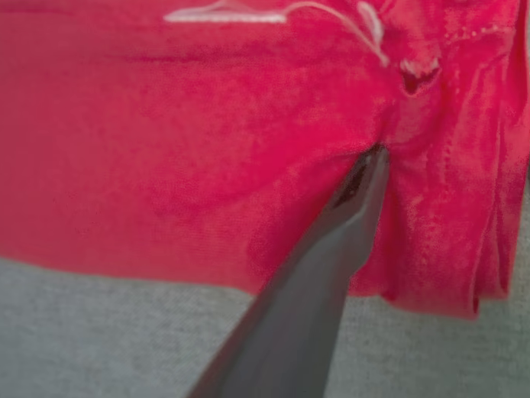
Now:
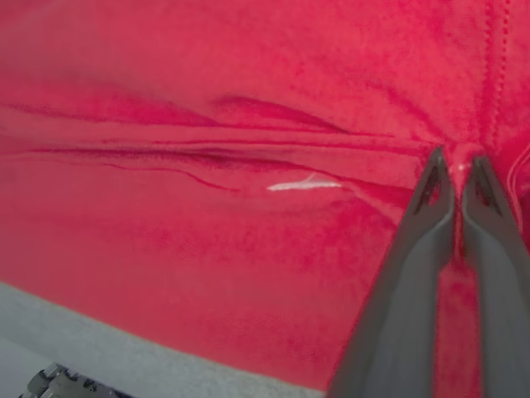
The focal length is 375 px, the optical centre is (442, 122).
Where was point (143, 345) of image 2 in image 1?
out of view
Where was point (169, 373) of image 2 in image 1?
out of view
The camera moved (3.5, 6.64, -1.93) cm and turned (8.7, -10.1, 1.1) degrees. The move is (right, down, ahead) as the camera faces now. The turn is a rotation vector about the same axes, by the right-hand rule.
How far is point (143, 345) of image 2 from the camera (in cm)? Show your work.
Match in image 1: out of view, so can't triangulate
Estimated depth ≈ 13.6 cm
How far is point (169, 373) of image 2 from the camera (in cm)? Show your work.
Match in image 1: out of view, so can't triangulate
Estimated depth ≈ 13.3 cm
